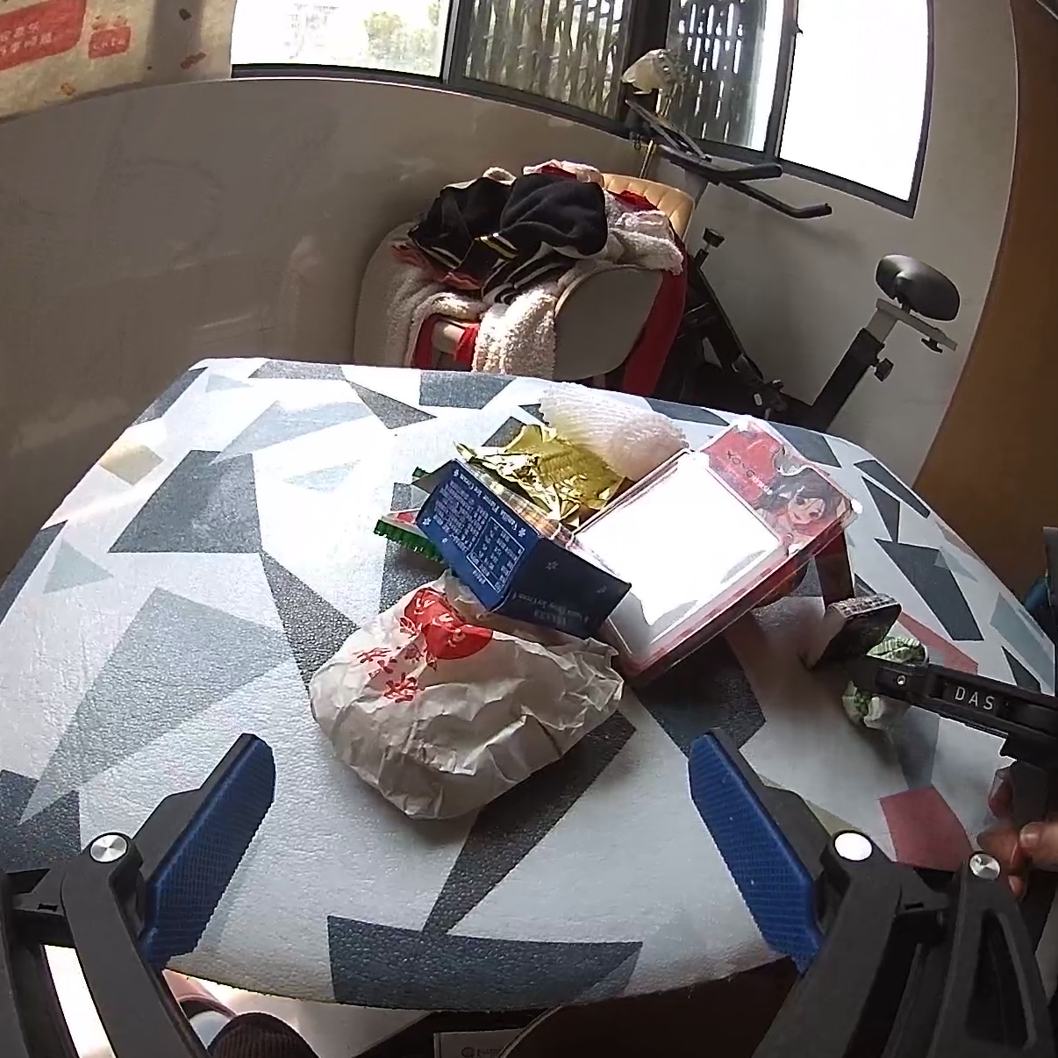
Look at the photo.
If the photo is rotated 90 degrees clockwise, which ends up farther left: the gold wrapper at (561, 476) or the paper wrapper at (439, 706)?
The paper wrapper.

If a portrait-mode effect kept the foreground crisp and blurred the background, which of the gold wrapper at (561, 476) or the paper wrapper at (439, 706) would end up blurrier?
The gold wrapper.

